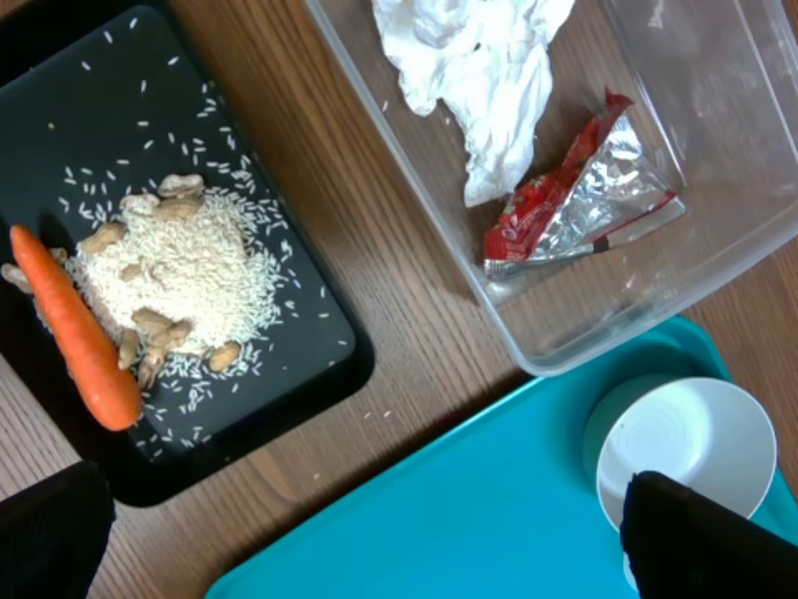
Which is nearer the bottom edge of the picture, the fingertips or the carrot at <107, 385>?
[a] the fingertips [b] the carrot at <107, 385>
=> a
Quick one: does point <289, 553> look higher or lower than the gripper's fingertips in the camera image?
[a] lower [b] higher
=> a
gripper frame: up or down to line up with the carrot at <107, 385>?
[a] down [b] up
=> a
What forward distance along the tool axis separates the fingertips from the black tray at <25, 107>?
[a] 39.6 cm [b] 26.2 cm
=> b
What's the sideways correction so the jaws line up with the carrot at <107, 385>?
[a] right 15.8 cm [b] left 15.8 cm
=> b
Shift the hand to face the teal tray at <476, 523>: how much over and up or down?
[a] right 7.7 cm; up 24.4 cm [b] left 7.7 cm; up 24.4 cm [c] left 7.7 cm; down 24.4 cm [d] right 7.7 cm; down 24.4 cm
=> d
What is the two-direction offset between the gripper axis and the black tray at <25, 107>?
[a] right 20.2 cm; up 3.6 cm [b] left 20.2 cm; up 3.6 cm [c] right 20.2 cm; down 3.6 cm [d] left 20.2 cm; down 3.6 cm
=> b
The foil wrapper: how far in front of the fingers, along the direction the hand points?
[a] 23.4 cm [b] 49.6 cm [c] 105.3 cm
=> a
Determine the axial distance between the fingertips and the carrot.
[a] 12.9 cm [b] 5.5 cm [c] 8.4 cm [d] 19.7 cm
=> d
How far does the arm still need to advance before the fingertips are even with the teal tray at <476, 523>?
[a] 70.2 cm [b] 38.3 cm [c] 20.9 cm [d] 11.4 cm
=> c
